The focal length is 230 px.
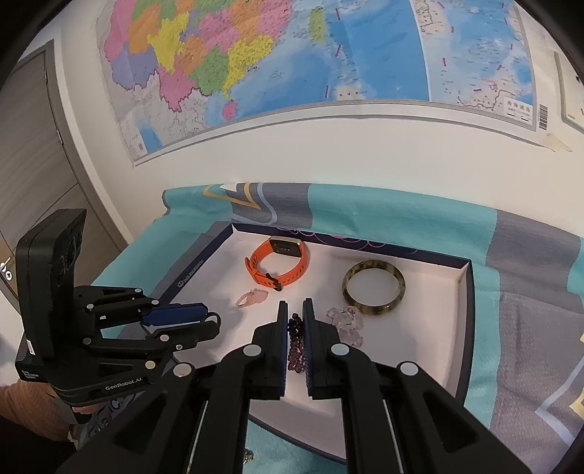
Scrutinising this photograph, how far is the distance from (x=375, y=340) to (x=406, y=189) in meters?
0.18

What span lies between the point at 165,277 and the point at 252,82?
1.017 ft

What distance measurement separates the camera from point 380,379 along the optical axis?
0.07 meters

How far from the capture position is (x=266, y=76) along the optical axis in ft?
0.73

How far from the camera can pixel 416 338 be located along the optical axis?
15.7cm

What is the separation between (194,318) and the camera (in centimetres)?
18.1

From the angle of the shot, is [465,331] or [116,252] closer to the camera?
[465,331]

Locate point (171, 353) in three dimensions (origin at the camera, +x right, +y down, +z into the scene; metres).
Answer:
(-0.086, 0.071, 0.128)

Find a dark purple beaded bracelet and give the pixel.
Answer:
(296, 346)

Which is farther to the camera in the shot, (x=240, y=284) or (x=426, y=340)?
(x=240, y=284)

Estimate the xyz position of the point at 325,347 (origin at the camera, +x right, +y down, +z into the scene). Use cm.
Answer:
(1.3, 3.8, 8.2)

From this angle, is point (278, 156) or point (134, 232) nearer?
point (278, 156)

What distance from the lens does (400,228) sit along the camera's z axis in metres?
0.26

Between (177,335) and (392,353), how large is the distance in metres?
0.17

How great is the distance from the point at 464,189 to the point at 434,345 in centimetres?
18.1

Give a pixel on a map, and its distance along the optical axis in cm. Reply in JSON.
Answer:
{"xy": [292, 66], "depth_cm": 20.0}

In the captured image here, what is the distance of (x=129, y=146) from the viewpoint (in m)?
0.50

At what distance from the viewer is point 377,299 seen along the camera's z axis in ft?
0.64

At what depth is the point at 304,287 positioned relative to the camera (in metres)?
0.23
